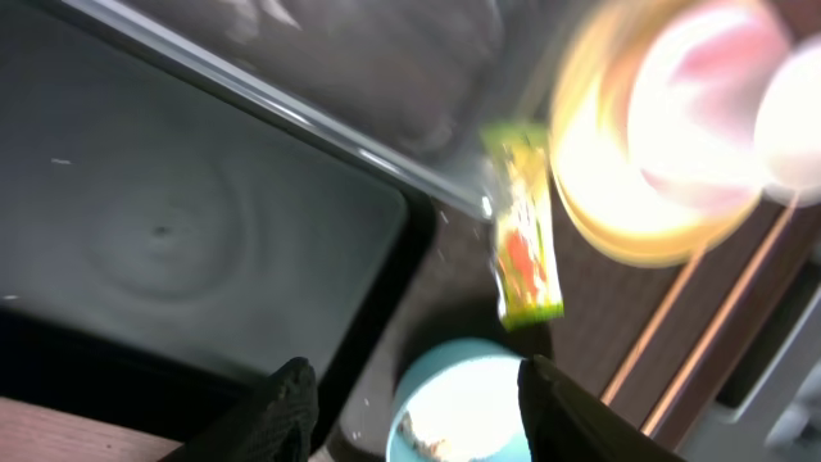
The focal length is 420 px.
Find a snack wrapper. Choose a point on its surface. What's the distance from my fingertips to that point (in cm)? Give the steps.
Where the fingertips would meet: pixel (408, 379), depth ≈ 9.5 cm
Snack wrapper: pixel (531, 303), depth ≈ 28.7 cm
Forward = object depth − fingertip depth = 28.7 − 9.5 = 19.2 cm
Right of the fingertips ≈ 8.3 cm
Down from the fingertips ≈ 1.5 cm
Straight-line distance = √(forward² + right² + down²) = √(19.2² + 8.3² + 1.5²) = 21.0 cm
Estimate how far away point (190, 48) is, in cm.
21.4
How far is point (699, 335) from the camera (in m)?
0.342
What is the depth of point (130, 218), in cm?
22.9
